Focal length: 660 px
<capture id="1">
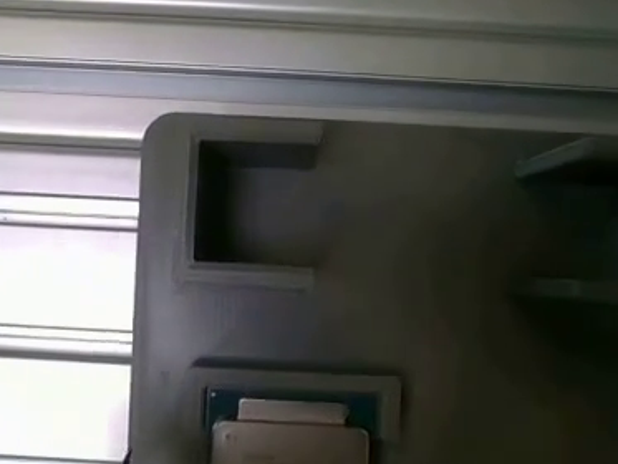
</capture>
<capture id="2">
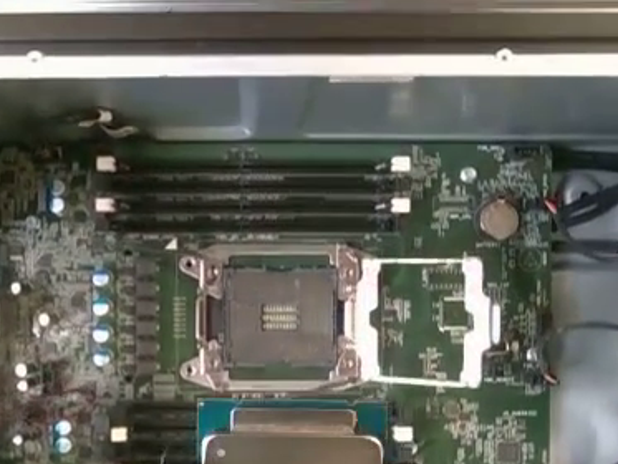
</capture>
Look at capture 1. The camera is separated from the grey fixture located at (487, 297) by 193 millimeters.
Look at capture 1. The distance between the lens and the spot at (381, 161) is 193 millimeters.
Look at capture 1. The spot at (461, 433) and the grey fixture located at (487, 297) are 40 millimeters apart.
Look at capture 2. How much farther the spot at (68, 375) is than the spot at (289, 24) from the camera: 129 millimeters.
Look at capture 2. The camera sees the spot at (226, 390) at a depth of 337 millimeters.
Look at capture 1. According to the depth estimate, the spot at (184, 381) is 179 millimeters from the camera.
